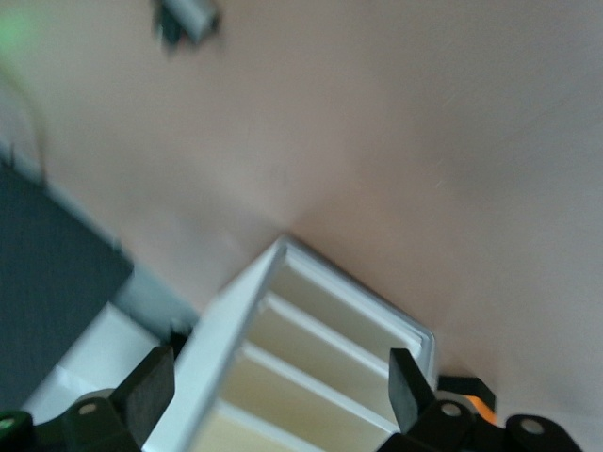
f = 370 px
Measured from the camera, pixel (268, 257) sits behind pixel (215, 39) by 19 centimeters.
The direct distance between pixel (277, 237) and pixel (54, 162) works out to 39 centimeters.
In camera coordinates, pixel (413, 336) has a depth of 55 centimeters.
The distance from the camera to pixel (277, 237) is 51 centimeters.
